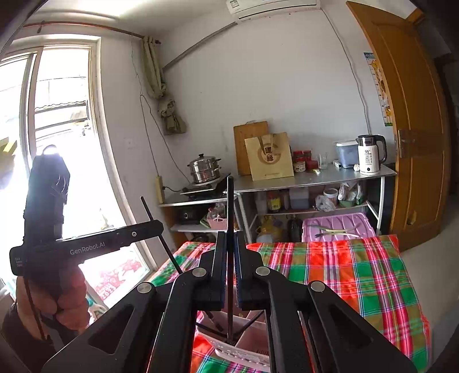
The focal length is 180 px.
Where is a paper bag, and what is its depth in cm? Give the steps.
Location: (268, 152)
Endpoints: (248, 160), (290, 153)
Size in pixels = √((290 − 248)² + (160 − 153)²) = 43 px
Actual size ≈ 30.4 cm
Distance = focal length × actual size / size in pixels = 180 × 30.4 / 43 = 127.3 cm
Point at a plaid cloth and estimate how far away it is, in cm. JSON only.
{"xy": [365, 271], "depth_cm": 31.4}
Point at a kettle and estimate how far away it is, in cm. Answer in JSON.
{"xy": [369, 152], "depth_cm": 78.3}
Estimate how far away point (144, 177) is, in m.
1.36
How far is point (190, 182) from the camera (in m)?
1.82
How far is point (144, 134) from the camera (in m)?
1.36
